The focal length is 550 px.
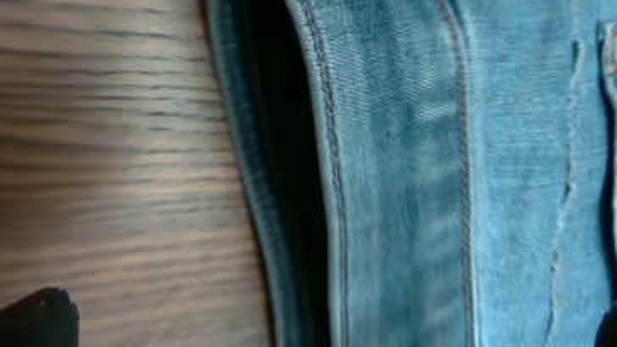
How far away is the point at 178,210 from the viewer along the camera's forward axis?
144 millimetres

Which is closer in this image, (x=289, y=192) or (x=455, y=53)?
(x=455, y=53)

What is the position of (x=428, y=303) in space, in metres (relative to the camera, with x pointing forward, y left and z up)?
(0.130, -0.028, -0.030)

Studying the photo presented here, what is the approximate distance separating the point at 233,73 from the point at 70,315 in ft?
0.22

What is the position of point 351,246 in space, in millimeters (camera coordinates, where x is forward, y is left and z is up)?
(116, -9, -15)

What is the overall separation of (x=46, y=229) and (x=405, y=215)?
0.08m

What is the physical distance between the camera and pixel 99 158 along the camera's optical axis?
0.14m

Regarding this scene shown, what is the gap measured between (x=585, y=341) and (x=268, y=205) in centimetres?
11.2

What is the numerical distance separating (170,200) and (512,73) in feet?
0.30

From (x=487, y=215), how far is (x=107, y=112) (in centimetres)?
9.5

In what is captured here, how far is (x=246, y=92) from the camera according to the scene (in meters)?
0.14

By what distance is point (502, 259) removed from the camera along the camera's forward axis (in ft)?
0.46

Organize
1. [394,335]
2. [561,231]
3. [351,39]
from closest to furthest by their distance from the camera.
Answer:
[351,39] → [394,335] → [561,231]

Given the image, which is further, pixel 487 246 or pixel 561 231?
pixel 561 231

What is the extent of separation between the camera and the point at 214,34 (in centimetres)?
14.0

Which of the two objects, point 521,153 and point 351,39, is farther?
point 521,153

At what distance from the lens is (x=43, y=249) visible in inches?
5.25

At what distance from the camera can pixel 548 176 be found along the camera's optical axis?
0.15 meters

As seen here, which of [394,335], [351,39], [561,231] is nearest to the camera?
[351,39]

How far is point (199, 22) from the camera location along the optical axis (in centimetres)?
14.0

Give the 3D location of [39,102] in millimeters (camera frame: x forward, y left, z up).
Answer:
(129, 62, 17)

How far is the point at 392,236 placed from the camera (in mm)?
120
